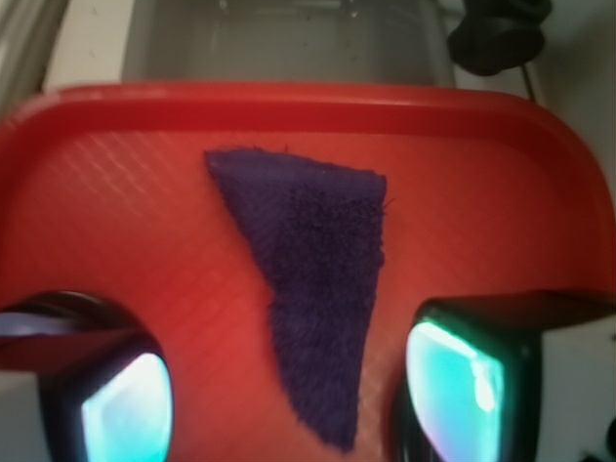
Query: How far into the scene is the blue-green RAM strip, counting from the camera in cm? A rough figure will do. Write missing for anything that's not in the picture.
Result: missing
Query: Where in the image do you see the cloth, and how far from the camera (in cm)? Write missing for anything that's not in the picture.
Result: (x=311, y=270), 12 cm
